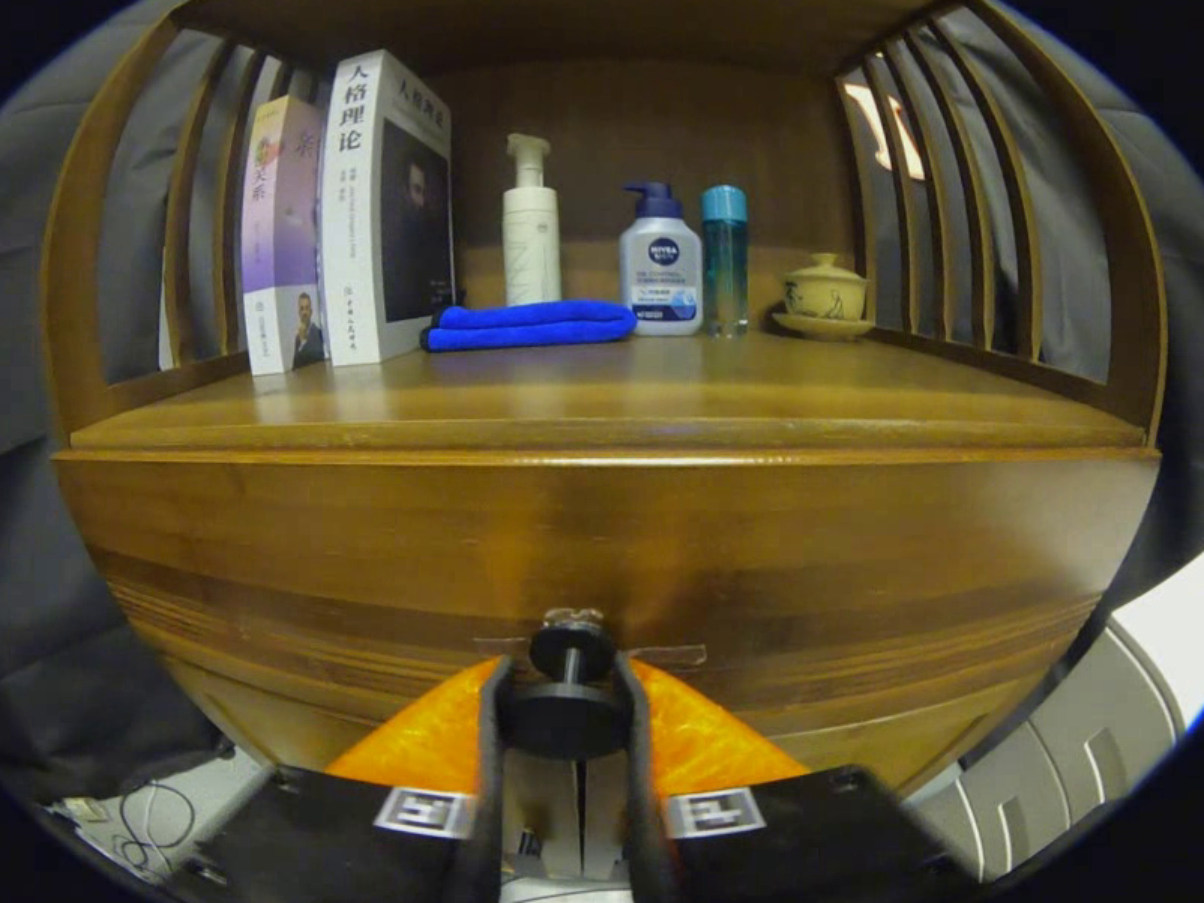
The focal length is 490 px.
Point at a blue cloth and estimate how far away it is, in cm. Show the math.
Position in the image: (529, 326)
Endpoints: (430, 331), (636, 318)
Span in pixels = √((636 - 430)² + (331 - 318)²) = 206 px
Actual span ≈ 13.1 cm
Distance from the camera = focal length × actual span / span in pixels = 490 × 13.1 / 206 = 31.2 cm
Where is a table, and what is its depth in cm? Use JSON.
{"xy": [593, 398], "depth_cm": 15.1}
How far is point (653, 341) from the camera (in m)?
0.307
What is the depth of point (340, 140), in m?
0.211
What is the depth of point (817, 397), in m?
0.151
